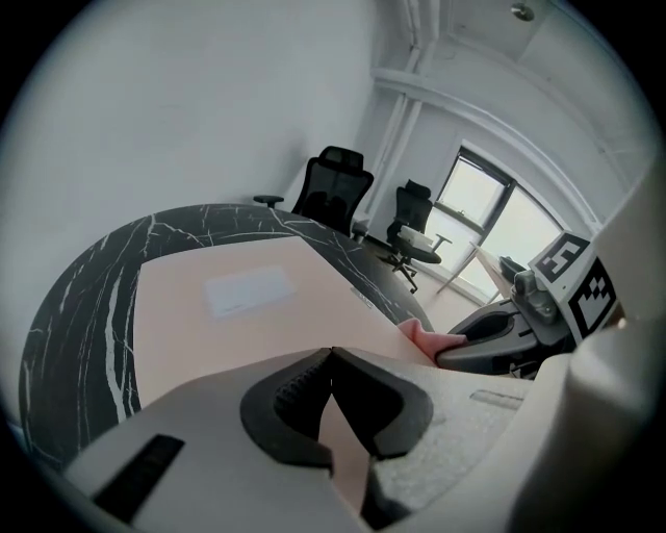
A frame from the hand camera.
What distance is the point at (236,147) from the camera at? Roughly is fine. 60 cm
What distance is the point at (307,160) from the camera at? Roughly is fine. 111 cm
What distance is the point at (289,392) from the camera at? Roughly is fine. 6 cm
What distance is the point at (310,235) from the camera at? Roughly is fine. 42 cm
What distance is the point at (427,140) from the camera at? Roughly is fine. 139 cm
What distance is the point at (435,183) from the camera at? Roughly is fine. 163 cm
